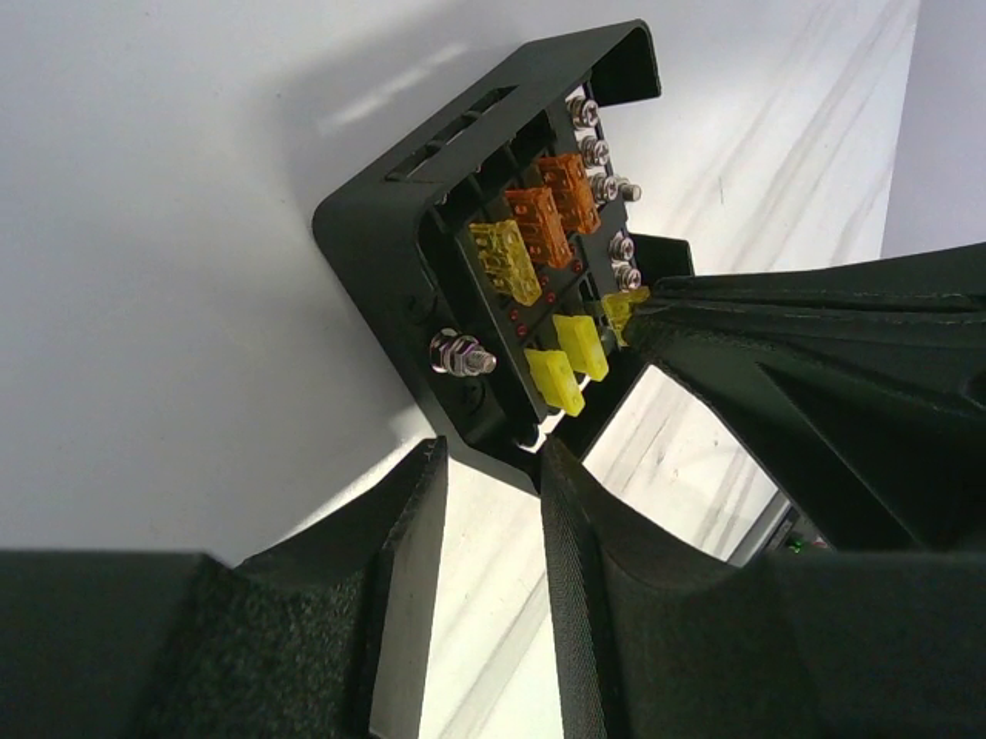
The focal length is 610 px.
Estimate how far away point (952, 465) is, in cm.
10.0
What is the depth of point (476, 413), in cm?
14.1
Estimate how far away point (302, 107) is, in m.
0.119
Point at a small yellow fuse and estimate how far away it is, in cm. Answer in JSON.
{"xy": [501, 247], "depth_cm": 12.2}
